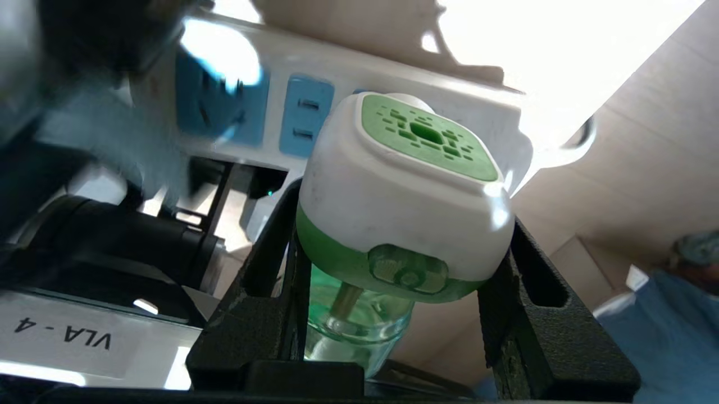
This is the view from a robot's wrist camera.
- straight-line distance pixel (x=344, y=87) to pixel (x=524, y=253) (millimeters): 104
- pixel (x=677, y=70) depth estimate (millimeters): 964
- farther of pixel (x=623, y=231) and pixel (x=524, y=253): pixel (x=623, y=231)
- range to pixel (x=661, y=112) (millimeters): 1053
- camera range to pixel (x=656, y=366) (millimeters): 973
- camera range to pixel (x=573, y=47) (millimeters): 163
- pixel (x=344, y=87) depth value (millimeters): 162
